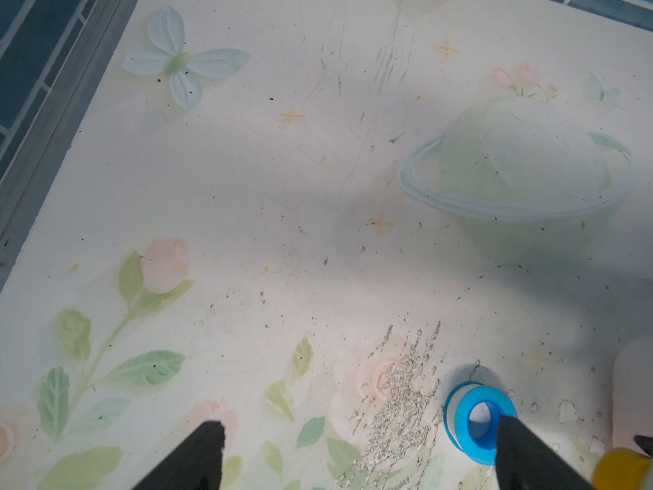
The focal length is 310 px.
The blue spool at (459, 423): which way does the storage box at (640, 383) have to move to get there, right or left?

left

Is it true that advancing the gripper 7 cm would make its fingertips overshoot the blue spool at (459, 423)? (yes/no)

no

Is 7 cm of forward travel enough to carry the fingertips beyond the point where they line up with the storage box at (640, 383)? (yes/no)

no

